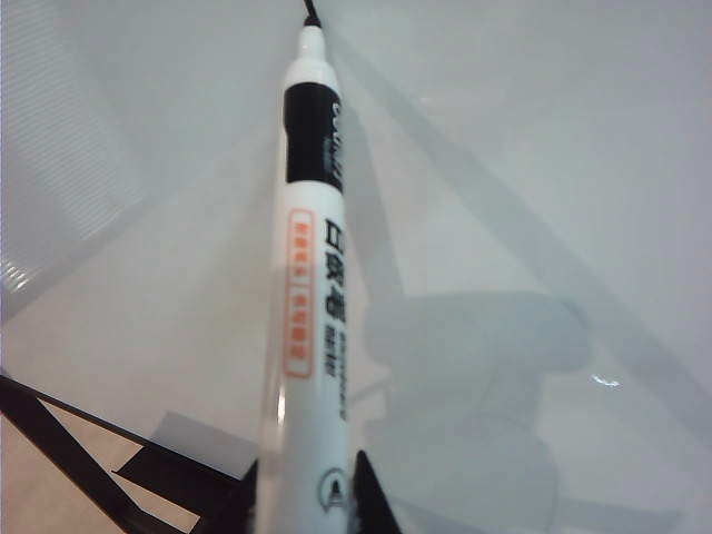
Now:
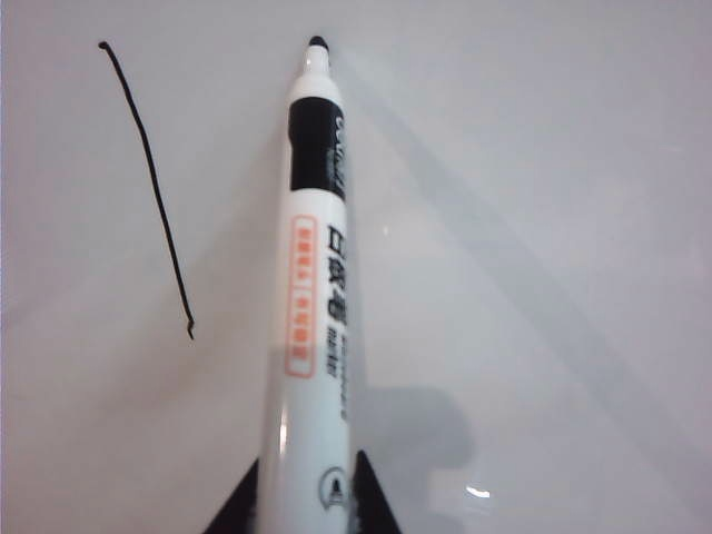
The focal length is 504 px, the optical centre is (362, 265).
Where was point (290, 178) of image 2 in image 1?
moved
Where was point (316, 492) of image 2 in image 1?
moved
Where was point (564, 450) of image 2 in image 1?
out of view
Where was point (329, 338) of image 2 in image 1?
moved
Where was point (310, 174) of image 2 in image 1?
moved
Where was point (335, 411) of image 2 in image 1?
moved
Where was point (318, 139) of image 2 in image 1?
moved
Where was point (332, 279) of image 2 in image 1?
moved
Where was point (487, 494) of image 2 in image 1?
out of view
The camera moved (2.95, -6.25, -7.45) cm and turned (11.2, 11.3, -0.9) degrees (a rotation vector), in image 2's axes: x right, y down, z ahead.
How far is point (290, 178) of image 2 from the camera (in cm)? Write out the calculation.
Match in image 1: it moved, so can't triangulate
Estimated depth ≈ 11.1 cm
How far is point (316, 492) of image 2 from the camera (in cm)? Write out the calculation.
Match in image 1: it moved, so can't triangulate
Estimated depth ≈ 7.8 cm
